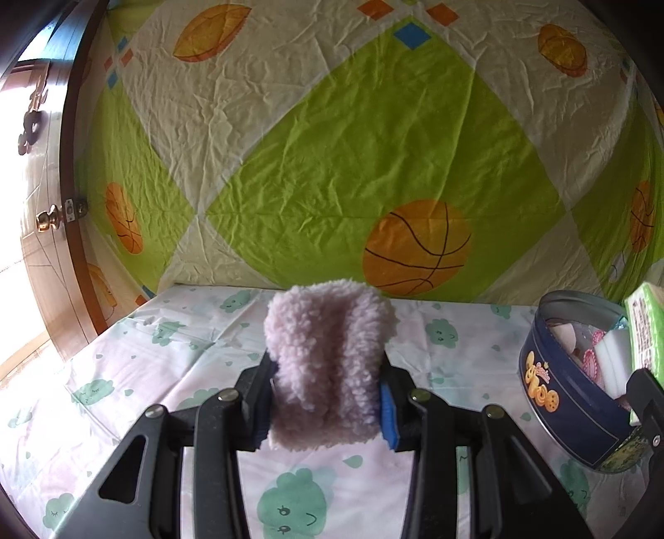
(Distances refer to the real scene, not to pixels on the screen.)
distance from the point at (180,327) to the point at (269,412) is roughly 29.5 centimetres
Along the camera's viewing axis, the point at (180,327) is 31.4 centimetres out.
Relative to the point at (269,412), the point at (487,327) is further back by 20.9 centimetres.
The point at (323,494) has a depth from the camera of 12.5 centimetres.
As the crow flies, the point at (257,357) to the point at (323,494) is 16.7 centimetres.
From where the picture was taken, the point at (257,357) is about 26.3 centimetres away.
